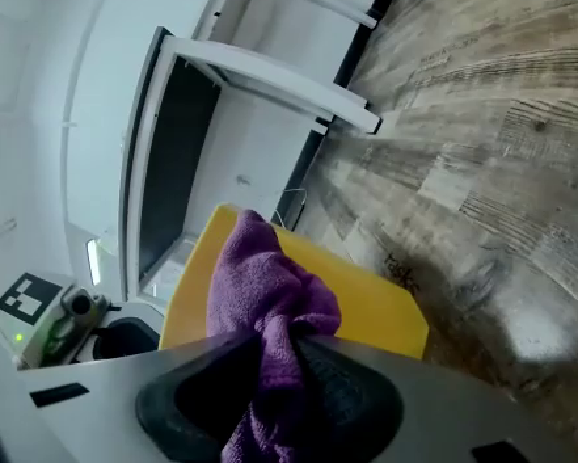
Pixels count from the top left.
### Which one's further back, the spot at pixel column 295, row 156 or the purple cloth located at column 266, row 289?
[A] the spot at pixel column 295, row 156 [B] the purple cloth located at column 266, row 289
A

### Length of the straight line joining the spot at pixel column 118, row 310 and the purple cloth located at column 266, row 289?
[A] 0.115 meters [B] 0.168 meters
B

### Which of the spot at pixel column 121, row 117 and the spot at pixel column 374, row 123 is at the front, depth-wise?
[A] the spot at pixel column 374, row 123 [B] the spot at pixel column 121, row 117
A

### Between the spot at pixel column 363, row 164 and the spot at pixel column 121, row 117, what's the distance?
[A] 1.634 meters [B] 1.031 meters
A

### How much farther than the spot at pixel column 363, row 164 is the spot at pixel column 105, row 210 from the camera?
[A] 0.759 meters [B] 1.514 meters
A

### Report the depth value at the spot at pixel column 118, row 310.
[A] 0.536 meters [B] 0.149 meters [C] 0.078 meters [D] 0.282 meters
B

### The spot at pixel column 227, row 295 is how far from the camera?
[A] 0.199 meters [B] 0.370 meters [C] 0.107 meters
C

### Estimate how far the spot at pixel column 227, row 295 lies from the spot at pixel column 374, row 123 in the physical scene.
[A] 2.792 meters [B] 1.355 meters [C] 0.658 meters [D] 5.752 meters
C

